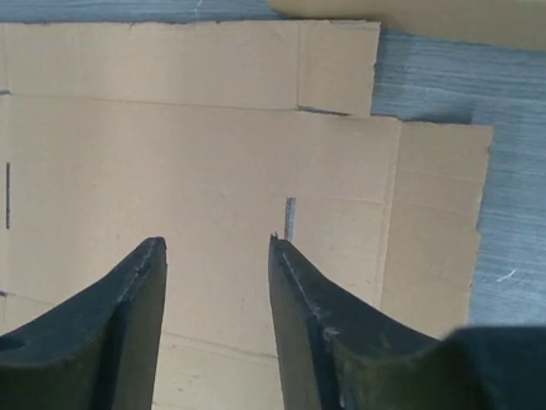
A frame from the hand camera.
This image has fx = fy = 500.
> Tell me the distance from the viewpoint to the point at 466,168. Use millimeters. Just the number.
323
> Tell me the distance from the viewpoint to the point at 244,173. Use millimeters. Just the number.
360
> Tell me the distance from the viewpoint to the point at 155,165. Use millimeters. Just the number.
378
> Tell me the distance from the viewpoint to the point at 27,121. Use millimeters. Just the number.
404
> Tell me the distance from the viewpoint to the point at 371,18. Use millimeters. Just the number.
307
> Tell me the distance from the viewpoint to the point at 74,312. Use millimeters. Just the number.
88
